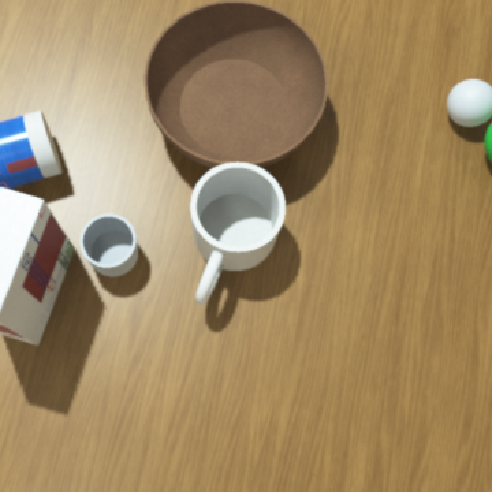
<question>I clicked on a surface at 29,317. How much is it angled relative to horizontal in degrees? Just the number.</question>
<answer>90</answer>
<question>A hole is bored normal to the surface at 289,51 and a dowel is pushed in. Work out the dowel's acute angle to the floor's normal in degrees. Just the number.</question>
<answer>59</answer>
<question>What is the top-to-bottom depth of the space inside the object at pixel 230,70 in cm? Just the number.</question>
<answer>5.1</answer>
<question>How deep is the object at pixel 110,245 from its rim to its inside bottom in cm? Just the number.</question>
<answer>3.6</answer>
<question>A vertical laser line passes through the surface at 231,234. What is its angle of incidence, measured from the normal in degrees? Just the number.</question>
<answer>0</answer>
